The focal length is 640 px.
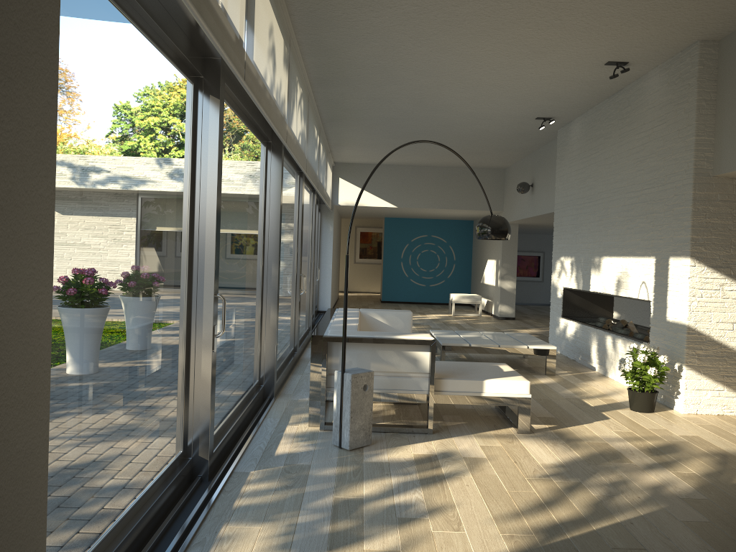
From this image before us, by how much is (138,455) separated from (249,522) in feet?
1.92

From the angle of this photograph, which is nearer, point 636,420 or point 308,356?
point 636,420

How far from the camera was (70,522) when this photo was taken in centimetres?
203

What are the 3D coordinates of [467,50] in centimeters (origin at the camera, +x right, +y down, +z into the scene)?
(88, -192, 564)

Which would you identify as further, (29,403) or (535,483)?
(535,483)

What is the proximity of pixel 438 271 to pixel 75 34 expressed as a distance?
14.7 meters

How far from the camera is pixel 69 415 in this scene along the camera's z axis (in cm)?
200

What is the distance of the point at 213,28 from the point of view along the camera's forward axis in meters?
2.65

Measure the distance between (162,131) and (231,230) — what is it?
3.85 feet

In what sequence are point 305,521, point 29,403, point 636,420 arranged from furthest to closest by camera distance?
1. point 636,420
2. point 305,521
3. point 29,403

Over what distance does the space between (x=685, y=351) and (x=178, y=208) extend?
166 inches

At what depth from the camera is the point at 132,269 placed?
2.51 m

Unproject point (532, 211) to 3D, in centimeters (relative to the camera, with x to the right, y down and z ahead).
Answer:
(276, -94, 1066)

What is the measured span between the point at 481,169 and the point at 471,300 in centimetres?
272

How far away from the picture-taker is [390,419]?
472cm

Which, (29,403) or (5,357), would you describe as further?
(29,403)

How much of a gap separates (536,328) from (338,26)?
25.6 feet

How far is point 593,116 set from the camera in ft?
24.7

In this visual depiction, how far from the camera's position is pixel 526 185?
1063cm

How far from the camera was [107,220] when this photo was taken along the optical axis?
2.25 meters

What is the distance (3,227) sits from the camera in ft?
3.95

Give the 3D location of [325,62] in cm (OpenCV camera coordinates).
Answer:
(-40, -198, 613)

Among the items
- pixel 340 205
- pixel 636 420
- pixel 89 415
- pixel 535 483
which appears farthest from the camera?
pixel 340 205
